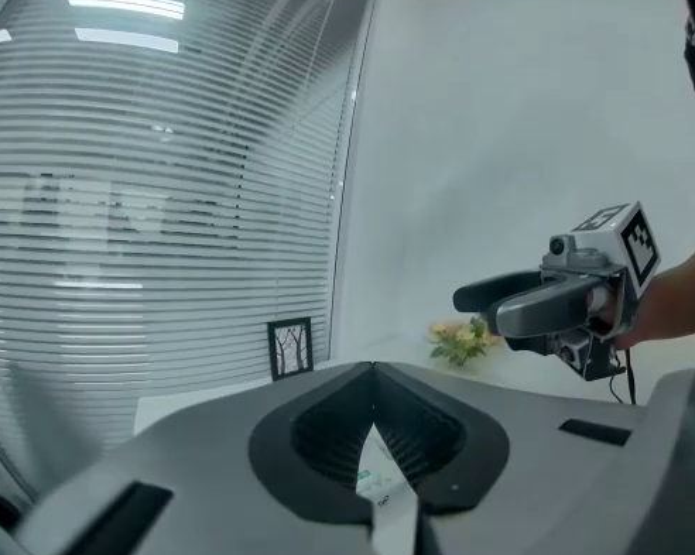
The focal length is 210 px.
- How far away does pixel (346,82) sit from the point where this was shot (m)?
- 0.531 m
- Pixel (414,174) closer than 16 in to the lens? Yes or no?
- no
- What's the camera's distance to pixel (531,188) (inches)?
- 16.7 in
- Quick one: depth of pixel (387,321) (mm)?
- 795 mm
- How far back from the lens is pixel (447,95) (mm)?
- 565 mm
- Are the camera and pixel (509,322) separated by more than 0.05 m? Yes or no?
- yes
